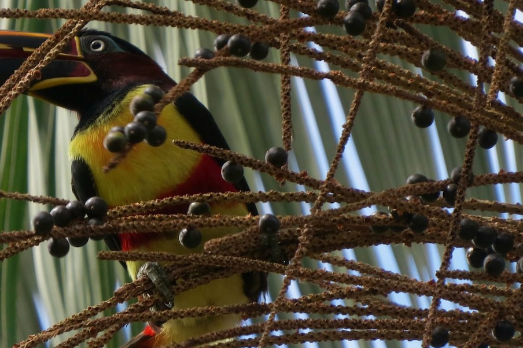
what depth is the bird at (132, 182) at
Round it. 26 in
